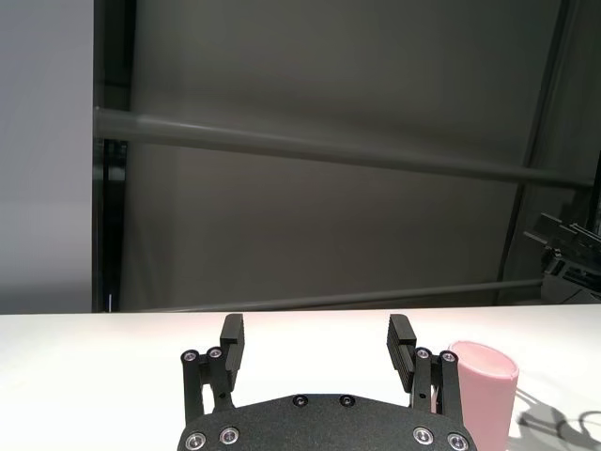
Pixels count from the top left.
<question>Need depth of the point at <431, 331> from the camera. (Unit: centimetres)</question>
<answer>51.8</answer>
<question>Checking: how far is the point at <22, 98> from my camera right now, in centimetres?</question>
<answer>40.9</answer>
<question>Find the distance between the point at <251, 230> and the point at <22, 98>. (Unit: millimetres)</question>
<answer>591</answer>
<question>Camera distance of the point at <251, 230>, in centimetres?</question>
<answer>94.5</answer>
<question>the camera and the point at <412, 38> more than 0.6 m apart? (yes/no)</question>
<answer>Yes.</answer>
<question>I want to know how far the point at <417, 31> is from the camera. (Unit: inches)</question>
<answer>40.3</answer>
